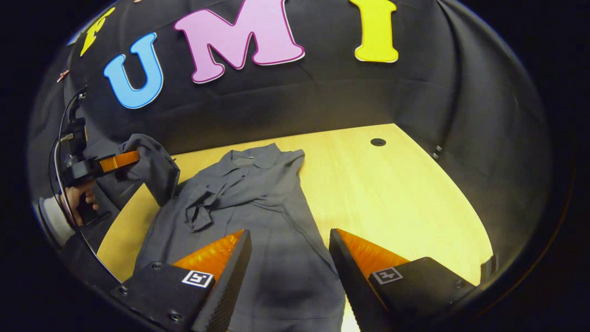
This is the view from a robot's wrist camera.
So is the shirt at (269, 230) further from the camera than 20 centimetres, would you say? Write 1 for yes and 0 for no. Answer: 1
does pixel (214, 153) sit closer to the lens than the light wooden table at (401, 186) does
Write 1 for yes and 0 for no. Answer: 0
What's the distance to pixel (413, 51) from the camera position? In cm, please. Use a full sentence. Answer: Pixel (413, 51) is at a depth of 37.2 centimetres.
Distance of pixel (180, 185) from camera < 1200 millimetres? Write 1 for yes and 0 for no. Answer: 1
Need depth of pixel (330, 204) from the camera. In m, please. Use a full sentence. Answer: From the viewpoint of this photo, pixel (330, 204) is 0.365 metres away.
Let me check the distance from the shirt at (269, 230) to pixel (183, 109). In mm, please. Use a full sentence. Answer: The shirt at (269, 230) and pixel (183, 109) are 561 millimetres apart.
